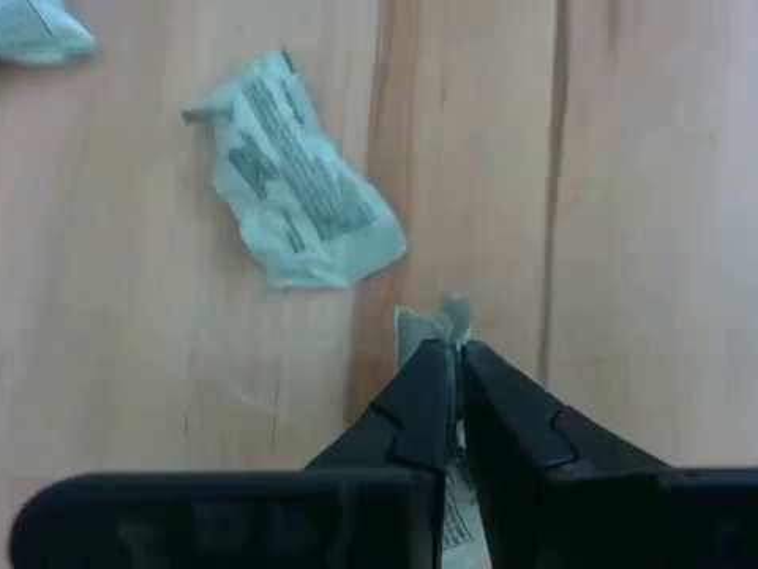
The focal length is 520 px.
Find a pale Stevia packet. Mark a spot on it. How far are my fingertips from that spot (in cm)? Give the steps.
Where the fingertips would meet: pixel (464, 371), depth ≈ 10.9 cm
Pale Stevia packet: pixel (321, 234), depth ≈ 10.7 cm
Ahead = object depth − fingertip depth = 10.7 − 10.9 = -0.2 cm
Right of the fingertips ≈ -3.0 cm
Down from the fingertips ≈ -2.9 cm
Total distance = √(ahead² + right² + down²) = √((-0.2)² + (-3.0)² + (-2.9)²) = 4.2 cm
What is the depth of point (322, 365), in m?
0.12
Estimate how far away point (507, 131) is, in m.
0.12
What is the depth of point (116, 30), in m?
0.12
